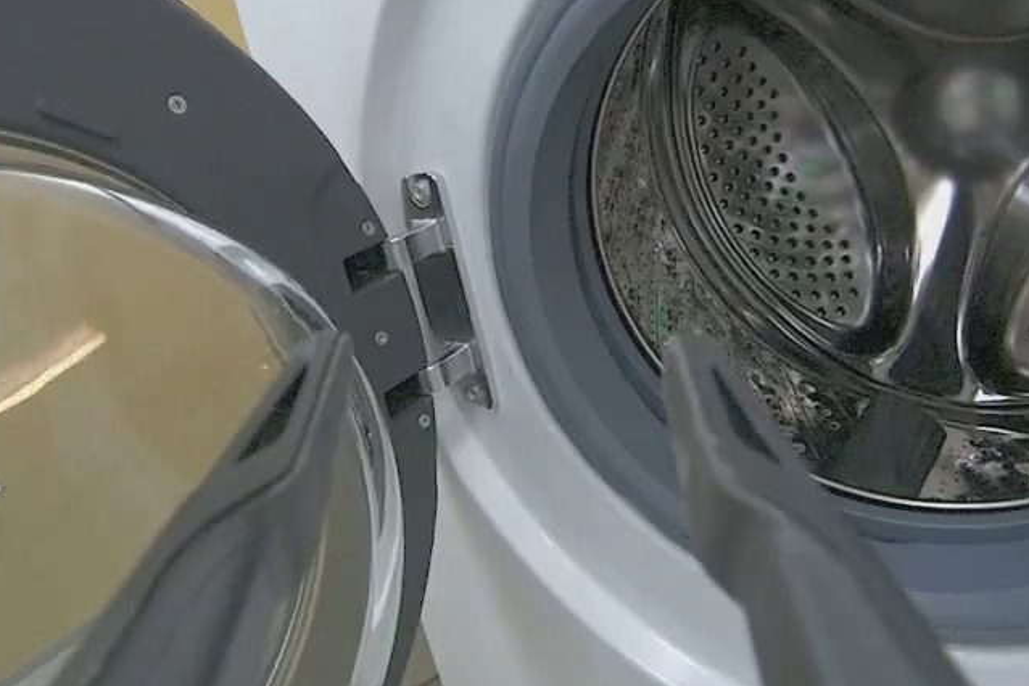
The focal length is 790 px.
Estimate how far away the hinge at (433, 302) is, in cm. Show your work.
Actual size ≈ 12.0 cm
Edge pixels: (404, 181), (455, 391)
Size in the image = √((455 − 404)² + (391 − 181)²) = 216 px
Distance from the camera = focal length × actual size ÷ size in the image = 790 × 12.0 ÷ 216 = 43.9 cm
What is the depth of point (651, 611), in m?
0.444
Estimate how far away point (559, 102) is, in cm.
35.5
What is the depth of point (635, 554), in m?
0.435
